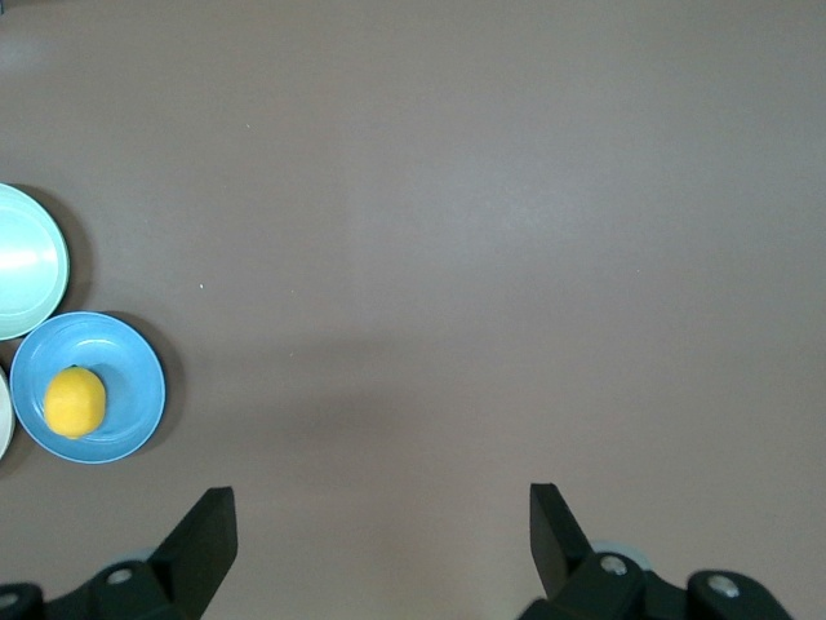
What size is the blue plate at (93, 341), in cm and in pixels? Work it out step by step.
Actual size: about 19.4 cm
Opposite edges: (10, 387), (164, 387)
Size in pixels = 164 - 10 = 154 px
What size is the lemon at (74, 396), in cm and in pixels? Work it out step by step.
Actual size: about 8.6 cm
Opposite edges: (74, 367), (74, 438)
Size in pixels = 438 - 367 = 71 px
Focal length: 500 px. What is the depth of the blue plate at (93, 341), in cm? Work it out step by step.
Depth = focal length * actual size / size in pixels = 500 * 19.4 / 154 = 63.0 cm
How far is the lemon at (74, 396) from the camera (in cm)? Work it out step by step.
Depth = focal length * actual size / size in pixels = 500 * 8.6 / 71 = 60.6 cm
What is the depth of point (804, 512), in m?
0.662
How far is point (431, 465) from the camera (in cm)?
66.1
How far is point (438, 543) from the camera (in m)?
0.671
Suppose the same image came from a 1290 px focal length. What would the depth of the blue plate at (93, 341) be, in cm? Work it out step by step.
Depth = focal length * actual size / size in pixels = 1290 * 19.4 / 154 = 162.5 cm
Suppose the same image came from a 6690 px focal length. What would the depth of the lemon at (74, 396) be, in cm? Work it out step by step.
Depth = focal length * actual size / size in pixels = 6690 * 8.6 / 71 = 810.3 cm
